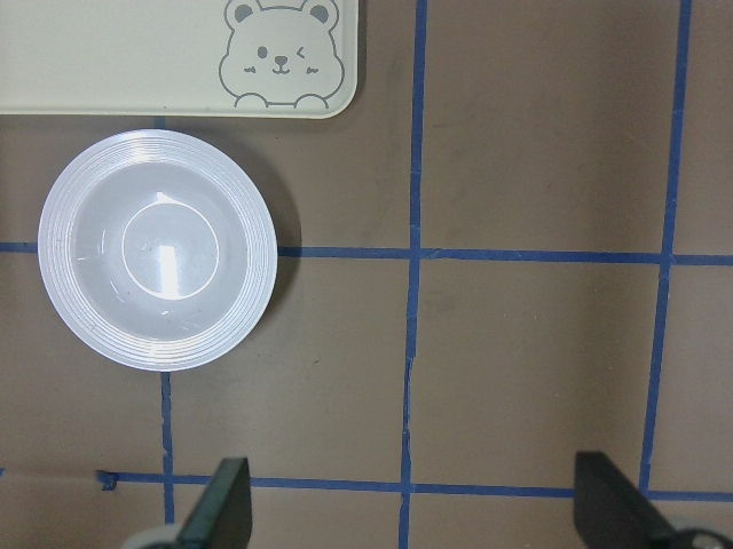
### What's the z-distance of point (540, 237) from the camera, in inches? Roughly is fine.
About 20 in.

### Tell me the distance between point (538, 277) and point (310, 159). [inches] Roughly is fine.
About 10 in.

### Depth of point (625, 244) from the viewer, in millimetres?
About 500 mm.

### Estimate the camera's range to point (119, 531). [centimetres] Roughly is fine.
About 55 cm.

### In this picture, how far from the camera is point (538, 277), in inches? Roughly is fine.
About 20 in.

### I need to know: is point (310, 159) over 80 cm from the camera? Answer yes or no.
No.

